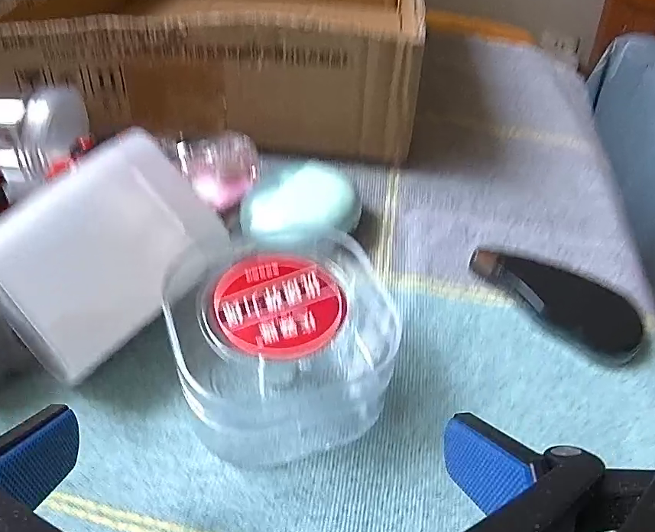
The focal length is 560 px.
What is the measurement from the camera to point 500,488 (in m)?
0.111

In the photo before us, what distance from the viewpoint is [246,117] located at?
28.7 cm

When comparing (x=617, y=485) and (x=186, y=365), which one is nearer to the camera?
(x=617, y=485)

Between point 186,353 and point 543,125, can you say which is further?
point 543,125

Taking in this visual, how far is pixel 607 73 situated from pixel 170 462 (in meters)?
1.027

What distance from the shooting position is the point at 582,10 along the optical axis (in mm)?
1055

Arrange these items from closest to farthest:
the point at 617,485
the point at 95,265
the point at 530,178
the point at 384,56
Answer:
the point at 617,485 < the point at 95,265 < the point at 384,56 < the point at 530,178

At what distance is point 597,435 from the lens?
19.7 centimetres

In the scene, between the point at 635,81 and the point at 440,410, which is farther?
the point at 635,81

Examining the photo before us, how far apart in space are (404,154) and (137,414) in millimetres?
189

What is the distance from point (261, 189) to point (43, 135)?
0.368ft

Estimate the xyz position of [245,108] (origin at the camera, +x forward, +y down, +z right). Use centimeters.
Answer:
(28.4, -8.1, -4.1)

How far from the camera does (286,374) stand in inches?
6.49

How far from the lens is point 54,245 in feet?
0.588

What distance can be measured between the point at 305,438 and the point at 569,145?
0.273 metres

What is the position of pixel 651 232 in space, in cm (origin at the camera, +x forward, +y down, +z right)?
(69.7, -4.8, 45.2)

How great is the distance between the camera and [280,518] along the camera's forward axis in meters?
0.168

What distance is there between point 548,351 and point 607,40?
38.50 inches

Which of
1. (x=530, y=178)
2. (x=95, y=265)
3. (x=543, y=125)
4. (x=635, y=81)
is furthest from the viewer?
(x=635, y=81)

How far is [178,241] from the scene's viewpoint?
0.202 m

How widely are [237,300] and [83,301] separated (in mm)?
53

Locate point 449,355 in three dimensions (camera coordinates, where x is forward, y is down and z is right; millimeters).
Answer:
(220, 35, 49)

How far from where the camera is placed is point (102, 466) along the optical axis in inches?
6.83
